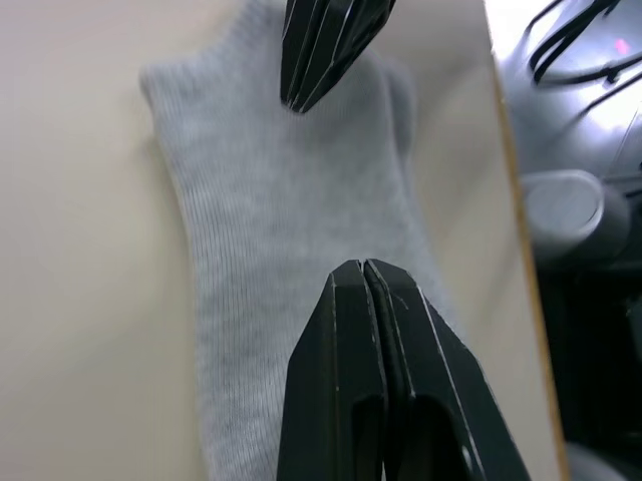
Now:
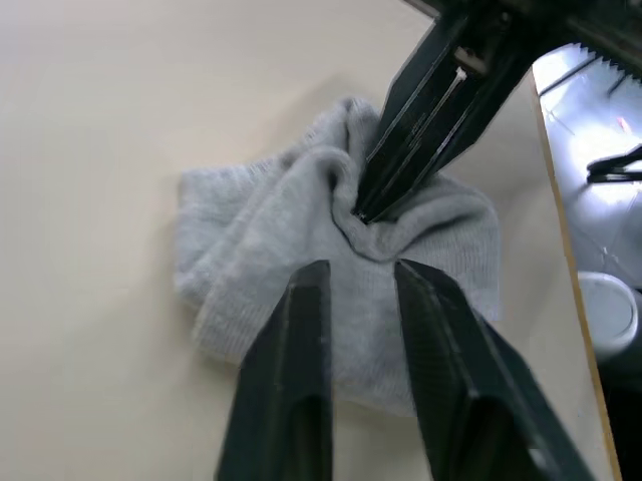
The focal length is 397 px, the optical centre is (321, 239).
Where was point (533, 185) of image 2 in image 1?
[476, 56]
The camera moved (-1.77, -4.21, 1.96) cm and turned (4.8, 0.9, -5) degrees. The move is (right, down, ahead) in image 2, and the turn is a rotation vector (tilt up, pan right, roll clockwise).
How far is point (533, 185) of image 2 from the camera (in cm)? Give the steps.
Match in image 1: (476, 56)
Lens distortion: small
Without the rotation = (476, 56) rotated by (-4.8, -0.9, 5) degrees = (477, 109)
Parallax in y = 109 − 185 = -76 px
Pixels from centre = 109 − 239 = -130 px
Depth = (focal length × move down − pixels from centre × move ahead) / parallax = (397 × (-4.21) − (-130) × 1.96) / (-76) = (-1671.37 − (-254.8)) / (-76) = -1416.57 / (-76) = 18.6 cm
